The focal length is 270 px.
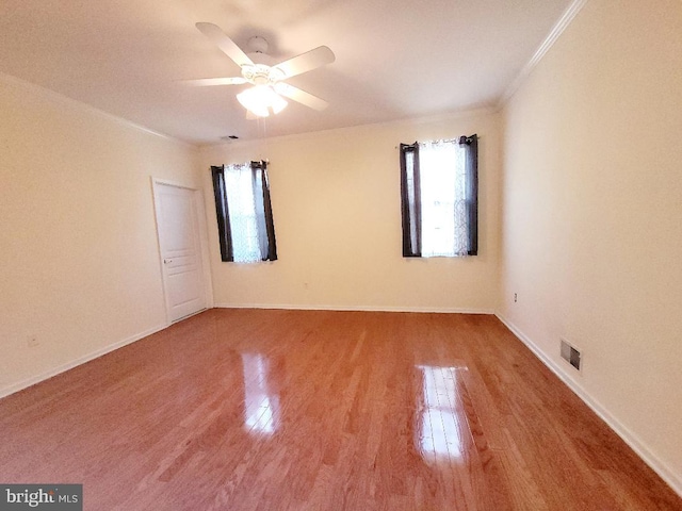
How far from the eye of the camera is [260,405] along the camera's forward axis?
6.20ft

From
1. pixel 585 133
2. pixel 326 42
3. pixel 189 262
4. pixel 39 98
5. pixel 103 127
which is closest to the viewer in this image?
pixel 585 133

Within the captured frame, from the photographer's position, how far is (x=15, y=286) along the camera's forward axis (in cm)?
227

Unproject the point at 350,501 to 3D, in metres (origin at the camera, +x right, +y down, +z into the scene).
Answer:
(0.04, 1.08, 1.17)

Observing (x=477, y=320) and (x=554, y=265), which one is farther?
(x=477, y=320)

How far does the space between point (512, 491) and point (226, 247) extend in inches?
170

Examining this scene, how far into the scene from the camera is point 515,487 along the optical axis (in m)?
1.20

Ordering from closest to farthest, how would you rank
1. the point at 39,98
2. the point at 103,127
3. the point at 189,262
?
1. the point at 39,98
2. the point at 103,127
3. the point at 189,262

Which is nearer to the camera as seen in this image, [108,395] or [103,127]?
[108,395]

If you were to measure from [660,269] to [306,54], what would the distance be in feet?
7.20

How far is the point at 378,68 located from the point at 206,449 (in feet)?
10.2

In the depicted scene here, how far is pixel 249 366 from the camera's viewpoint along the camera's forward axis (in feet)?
8.09

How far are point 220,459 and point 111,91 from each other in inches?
130

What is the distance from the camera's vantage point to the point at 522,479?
1.24 metres

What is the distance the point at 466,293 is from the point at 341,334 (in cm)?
185

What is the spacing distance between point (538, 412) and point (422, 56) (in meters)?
2.78

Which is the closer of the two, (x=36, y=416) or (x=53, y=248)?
(x=36, y=416)

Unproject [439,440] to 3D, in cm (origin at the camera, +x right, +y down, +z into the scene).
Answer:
(55, 104, 149)

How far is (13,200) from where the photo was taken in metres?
2.29

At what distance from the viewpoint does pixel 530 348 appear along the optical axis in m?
2.54

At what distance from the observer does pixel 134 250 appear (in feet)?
10.9

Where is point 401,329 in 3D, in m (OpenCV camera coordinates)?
(0.72, 0.89, 3.20)

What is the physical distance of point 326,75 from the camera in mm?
2467
